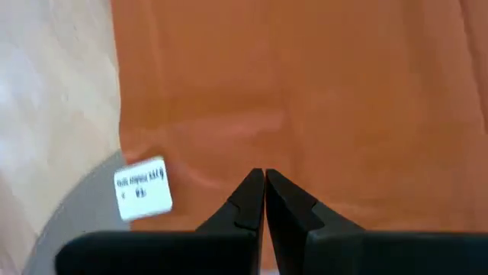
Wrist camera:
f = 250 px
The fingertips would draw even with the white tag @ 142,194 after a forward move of 6 cm.
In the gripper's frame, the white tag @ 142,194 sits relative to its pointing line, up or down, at 5 cm down.
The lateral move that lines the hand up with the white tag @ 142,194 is 9 cm left.
